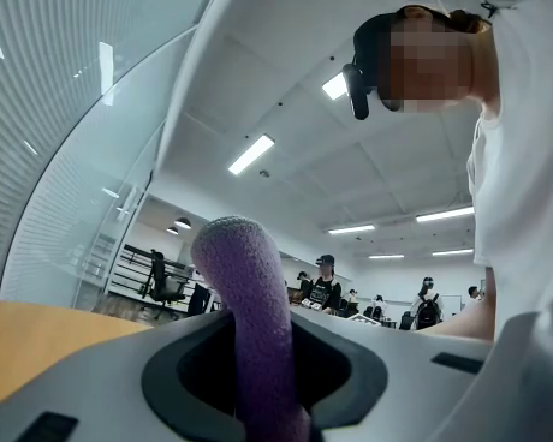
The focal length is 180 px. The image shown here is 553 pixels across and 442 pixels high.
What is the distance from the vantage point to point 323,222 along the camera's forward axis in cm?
630.7

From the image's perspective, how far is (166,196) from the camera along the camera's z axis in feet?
11.516

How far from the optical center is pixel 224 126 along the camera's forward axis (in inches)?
129.74

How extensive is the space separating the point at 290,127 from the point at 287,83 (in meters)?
0.891

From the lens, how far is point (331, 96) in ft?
5.341

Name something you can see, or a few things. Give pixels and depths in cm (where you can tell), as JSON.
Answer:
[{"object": "purple cloth", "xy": [244, 287]}, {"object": "chair", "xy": [160, 274], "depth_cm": 261.0}]

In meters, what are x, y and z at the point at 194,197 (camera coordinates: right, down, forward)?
(-1.896, -0.546, 3.903)

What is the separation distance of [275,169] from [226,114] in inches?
70.11

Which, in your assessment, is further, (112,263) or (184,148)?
(184,148)

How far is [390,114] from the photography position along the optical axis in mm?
2419

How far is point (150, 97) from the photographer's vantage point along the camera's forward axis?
3.121 ft

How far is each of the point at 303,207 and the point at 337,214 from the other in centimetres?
109.6

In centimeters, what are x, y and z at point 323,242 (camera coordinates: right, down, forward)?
(167.8, 74.1, 632.8)

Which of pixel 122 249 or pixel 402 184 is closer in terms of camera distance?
pixel 122 249

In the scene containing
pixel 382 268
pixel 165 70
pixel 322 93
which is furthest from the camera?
pixel 382 268

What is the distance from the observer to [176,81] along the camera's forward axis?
1.213 metres

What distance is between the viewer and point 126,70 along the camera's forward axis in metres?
0.493

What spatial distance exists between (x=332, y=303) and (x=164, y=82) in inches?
101.76
